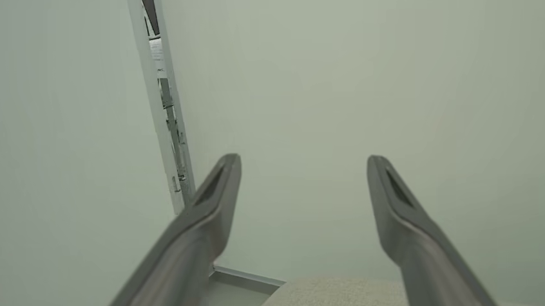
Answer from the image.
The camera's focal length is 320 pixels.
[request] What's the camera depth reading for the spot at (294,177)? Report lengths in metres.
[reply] 0.778 meters
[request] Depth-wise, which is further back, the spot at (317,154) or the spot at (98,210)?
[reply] the spot at (317,154)
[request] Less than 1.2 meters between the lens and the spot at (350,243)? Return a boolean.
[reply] true
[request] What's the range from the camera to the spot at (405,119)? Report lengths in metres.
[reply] 0.611 meters
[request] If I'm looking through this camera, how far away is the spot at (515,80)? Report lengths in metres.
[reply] 0.504 meters
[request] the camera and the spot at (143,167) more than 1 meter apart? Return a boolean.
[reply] false
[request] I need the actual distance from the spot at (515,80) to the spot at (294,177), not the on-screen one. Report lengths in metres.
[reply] 0.489 meters
